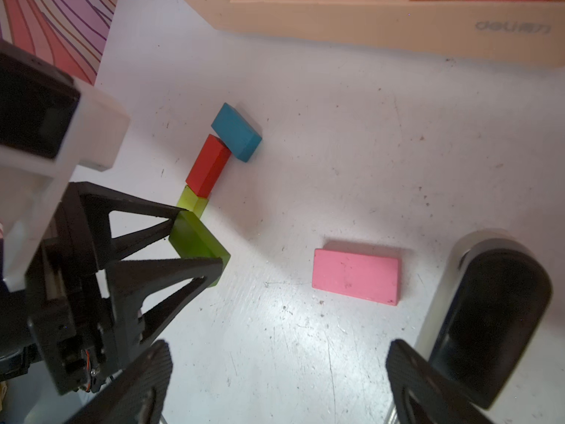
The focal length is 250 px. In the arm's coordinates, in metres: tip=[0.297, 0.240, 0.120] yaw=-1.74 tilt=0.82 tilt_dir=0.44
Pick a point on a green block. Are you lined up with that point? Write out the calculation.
Green block: at (196, 240)
Where the gripper would land if lowered vertically: (359, 308)
Gap right in the picture ≈ -0.113 m
Gap up in the picture ≈ 0.046 m
Picture right, in the arm's axes = (cos(yaw), sin(yaw)) = (cos(-1.74), sin(-1.74)) = (-0.168, -0.986)
Picture up, in the arm's axes = (-sin(yaw), cos(yaw)) = (0.986, -0.168)
Move = gap right · picture right + gap up · picture up = -0.113 · (-0.168, -0.986) + 0.046 · (0.986, -0.168) = (0.064, 0.104) m
Target = tip + move = (0.297, 0.240) + (0.064, 0.104) = (0.361, 0.344) m
Length of the move = √(0.064² + 0.104²) = 0.122 m
Lined up (within 0.02 m)? 0.122 ≥ 0.02, so no
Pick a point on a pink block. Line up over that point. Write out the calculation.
Pink block: at (355, 276)
Where the gripper would land if lowered vertically: (359, 308)
Gap right in the picture ≈ 0.001 m
Gap up in the picture ≈ 0.022 m
Picture right, in the arm's axes = (cos(yaw), sin(yaw)) = (cos(-1.74), sin(-1.74)) = (-0.168, -0.986)
Picture up, in the arm's axes = (-sin(yaw), cos(yaw)) = (0.986, -0.168)
Move = gap right · picture right + gap up · picture up = 0.001 · (-0.168, -0.986) + 0.022 · (0.986, -0.168) = (0.022, -0.005) m
Target = tip + move = (0.297, 0.240) + (0.022, -0.005) = (0.319, 0.235) m
Length of the move = √(0.022² + (-0.005)²) = 0.023 m
Already lined up (within 0.02 m)? 0.023 ≥ 0.02, so no
